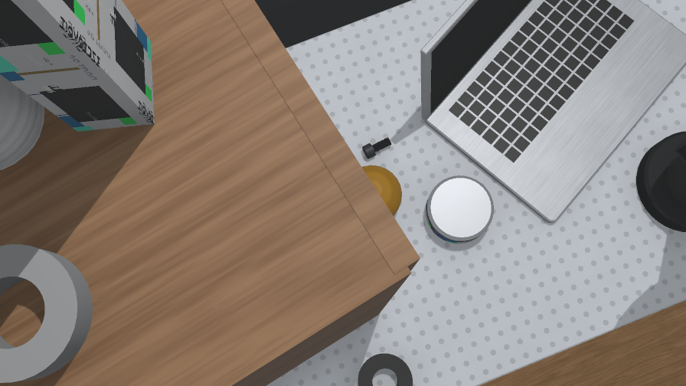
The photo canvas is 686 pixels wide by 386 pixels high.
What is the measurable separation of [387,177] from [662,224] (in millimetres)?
366

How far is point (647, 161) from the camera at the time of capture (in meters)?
0.940

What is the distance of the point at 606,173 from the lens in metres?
0.970

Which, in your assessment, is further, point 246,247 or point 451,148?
point 451,148

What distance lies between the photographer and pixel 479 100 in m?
0.981

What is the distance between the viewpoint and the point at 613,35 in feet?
3.264

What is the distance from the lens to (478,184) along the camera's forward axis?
935mm

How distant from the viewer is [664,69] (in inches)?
38.75

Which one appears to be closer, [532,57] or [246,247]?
[246,247]

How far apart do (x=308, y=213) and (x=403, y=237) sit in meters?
0.047

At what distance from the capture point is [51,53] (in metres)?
0.269

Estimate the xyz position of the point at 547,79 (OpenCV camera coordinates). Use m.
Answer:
(0.276, -0.153, 0.985)

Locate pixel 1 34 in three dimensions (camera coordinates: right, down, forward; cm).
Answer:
(-11.7, -5.4, 25.0)

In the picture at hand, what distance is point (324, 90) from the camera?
100.1 cm

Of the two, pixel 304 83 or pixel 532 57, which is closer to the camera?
pixel 304 83

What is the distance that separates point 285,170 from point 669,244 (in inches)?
29.56

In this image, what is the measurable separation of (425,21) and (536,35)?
152 mm

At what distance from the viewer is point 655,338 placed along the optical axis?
169.9cm

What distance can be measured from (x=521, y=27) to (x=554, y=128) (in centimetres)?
14.9

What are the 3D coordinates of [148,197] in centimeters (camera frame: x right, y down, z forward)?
(-9.5, 0.2, 35.4)

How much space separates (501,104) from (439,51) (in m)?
0.197
